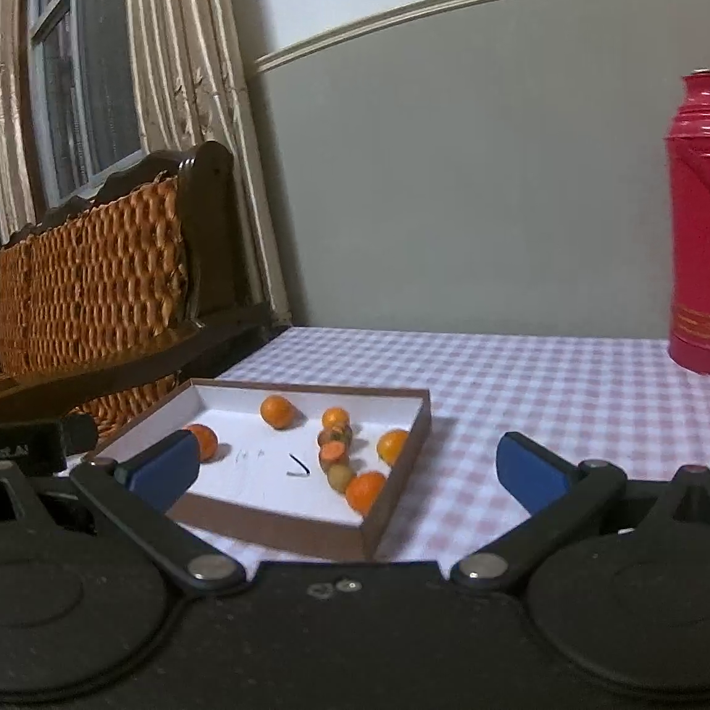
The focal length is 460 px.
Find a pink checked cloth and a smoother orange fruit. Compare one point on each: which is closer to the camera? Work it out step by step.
Pink checked cloth: at (592, 415), depth ≈ 43.4 cm
Smoother orange fruit: at (362, 491), depth ≈ 34.6 cm
Comparison: 34.6 < 43.4
Closer: smoother orange fruit
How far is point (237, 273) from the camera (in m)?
0.903
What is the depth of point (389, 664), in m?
0.040
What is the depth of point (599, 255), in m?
0.606
